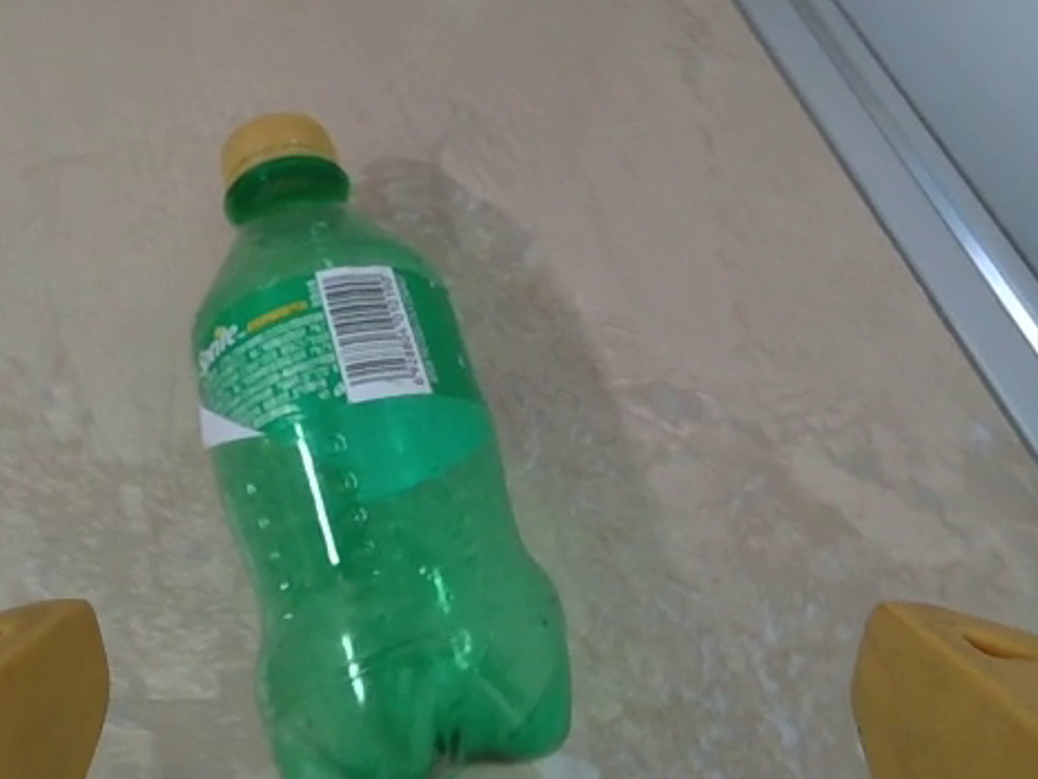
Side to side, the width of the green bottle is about 6cm.
